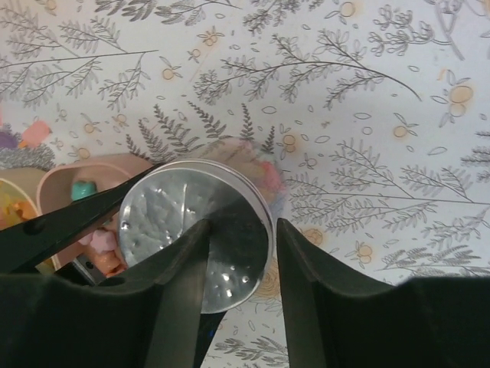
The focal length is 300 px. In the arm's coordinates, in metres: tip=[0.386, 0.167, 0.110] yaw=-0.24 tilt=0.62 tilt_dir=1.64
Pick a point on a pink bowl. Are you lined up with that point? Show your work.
Pink bowl: at (128, 164)
Where the gripper would land if it went straight down: (242, 226)
Gap right in the image ≈ -0.104 m
Gap up in the image ≈ 0.013 m
Image right, in the arm's axes = (cos(yaw), sin(yaw)) = (cos(-0.24), sin(-0.24)) = (0.971, -0.238)
Image up, in the arm's axes = (-sin(yaw), cos(yaw)) = (0.238, 0.971)
Move = gap right × image right + gap up × image up = -0.104 × (0.971, -0.238) + 0.013 × (0.238, 0.971) = (-0.098, 0.037) m
New position = tip + move = (0.386, 0.167) + (-0.098, 0.037) = (0.288, 0.204) m
Length of the move = √((-0.098)² + 0.037²) = 0.105 m
Lined up (within 0.02 m)? 0.105 ≥ 0.02, so no
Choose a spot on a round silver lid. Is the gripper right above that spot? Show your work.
Round silver lid: at (174, 197)
Where the gripper would land if it went straight down: (242, 226)
Gap right in the image ≈ -0.034 m
Gap up in the image ≈ 0.014 m
Image right, in the arm's axes = (cos(yaw), sin(yaw)) = (cos(-0.24), sin(-0.24)) = (0.971, -0.238)
Image up, in the arm's axes = (-sin(yaw), cos(yaw)) = (0.238, 0.971)
Move = gap right × image right + gap up × image up = -0.034 × (0.971, -0.238) + 0.014 × (0.238, 0.971) = (-0.030, 0.022) m
New position = tip + move = (0.386, 0.167) + (-0.030, 0.022) = (0.356, 0.189) m
Length of the move = √((-0.030)² + 0.022²) = 0.037 m
Lined up (within 0.02 m)? 0.037 ≥ 0.02, so no
